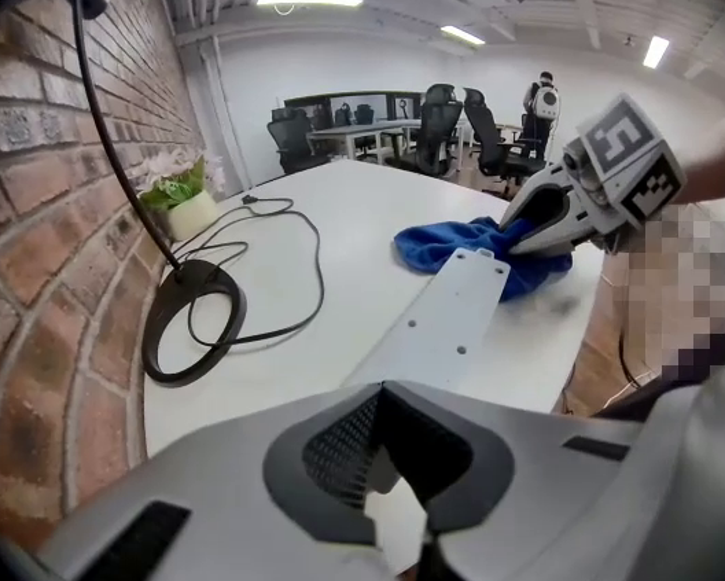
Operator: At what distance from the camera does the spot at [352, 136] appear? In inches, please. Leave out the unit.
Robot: 75.0
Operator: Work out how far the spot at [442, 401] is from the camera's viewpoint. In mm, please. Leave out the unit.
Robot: 81
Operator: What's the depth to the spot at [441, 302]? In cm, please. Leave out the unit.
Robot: 14.7
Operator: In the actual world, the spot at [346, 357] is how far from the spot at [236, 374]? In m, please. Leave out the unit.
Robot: 0.100
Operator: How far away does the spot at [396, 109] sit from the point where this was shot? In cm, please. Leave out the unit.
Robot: 334.4
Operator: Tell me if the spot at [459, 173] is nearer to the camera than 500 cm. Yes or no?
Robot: yes
